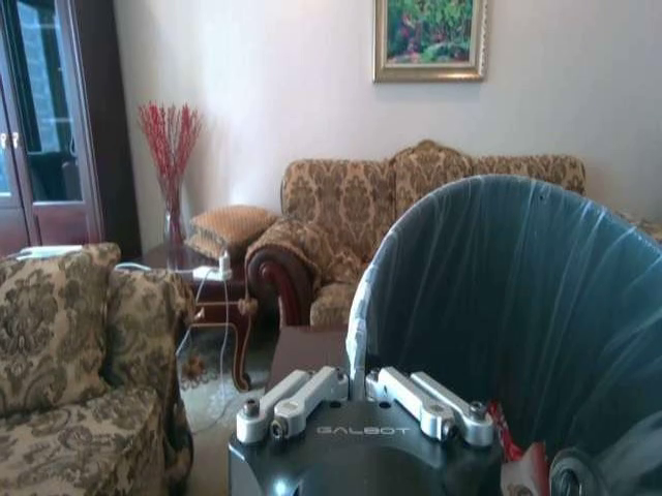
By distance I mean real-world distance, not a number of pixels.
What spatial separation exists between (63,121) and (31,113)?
0.19m

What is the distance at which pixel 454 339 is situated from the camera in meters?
0.29

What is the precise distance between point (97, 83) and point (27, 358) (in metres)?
1.68

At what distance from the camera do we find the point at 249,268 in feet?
5.61

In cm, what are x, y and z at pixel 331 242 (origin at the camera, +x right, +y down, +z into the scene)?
(-2.1, -3.6, 199.0)

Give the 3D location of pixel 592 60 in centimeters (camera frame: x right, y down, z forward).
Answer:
(187.9, -104.0, 244.6)

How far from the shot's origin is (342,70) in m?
2.44

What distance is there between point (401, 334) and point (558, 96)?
287.6 cm

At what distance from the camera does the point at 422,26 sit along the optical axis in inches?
94.22

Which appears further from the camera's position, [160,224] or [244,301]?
[160,224]

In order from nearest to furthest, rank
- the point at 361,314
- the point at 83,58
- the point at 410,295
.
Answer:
the point at 361,314
the point at 410,295
the point at 83,58

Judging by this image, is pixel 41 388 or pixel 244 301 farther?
pixel 244 301

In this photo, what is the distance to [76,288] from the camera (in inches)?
42.81

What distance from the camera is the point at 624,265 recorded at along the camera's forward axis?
0.23 meters

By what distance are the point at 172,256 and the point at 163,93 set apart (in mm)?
934

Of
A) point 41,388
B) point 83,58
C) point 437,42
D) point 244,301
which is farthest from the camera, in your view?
point 437,42

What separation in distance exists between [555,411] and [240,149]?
8.197 feet

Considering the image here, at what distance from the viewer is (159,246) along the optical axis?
2507 mm

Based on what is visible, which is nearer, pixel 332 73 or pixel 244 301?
pixel 244 301

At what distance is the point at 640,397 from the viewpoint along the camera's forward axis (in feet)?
0.77

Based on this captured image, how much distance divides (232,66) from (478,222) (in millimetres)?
2523

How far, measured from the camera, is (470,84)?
8.084 ft

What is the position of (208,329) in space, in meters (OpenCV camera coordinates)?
(-0.704, 0.329, 1.870)
